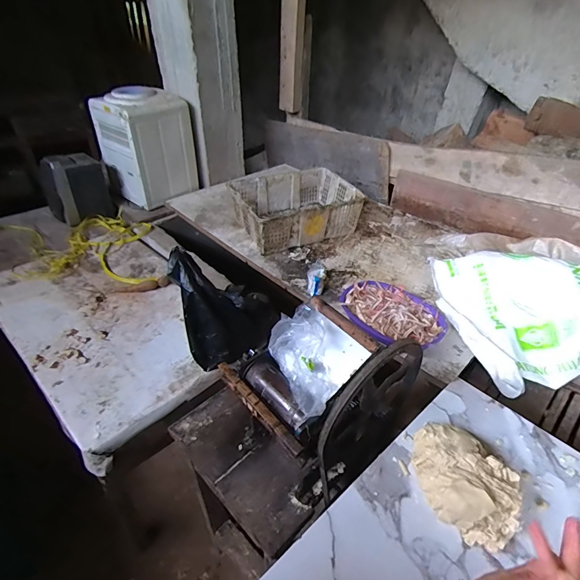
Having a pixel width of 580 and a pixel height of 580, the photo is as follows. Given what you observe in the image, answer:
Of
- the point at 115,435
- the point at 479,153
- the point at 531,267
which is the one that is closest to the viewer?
the point at 115,435

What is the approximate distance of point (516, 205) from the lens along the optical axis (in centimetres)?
142.1

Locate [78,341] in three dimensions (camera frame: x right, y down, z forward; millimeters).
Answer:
(-605, 146, 1060)

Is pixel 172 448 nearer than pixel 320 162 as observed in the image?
Yes

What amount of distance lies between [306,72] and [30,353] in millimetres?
1705

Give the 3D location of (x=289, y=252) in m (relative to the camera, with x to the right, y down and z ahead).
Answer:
(-0.001, -0.145, 1.420)

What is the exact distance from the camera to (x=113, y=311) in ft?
3.890

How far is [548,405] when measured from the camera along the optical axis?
3.638 ft

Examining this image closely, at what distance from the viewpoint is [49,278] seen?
1294 millimetres

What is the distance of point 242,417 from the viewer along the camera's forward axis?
864mm

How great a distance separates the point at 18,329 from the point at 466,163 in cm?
167.4

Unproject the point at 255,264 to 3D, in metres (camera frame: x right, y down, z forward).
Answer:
(-0.128, -0.094, 1.373)

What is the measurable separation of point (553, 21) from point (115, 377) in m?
2.575

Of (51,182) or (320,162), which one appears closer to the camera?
(51,182)

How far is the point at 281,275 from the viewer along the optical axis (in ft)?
4.295

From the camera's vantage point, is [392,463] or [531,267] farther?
[531,267]

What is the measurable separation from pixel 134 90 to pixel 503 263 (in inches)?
62.68

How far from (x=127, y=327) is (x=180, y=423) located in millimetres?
406

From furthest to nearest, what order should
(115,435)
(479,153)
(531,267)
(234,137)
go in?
(234,137)
(479,153)
(531,267)
(115,435)

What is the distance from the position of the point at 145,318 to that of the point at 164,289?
0.169 meters

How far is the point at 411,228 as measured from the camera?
156.6 centimetres

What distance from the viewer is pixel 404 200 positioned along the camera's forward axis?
5.545ft

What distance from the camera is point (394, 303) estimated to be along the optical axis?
1.061 metres
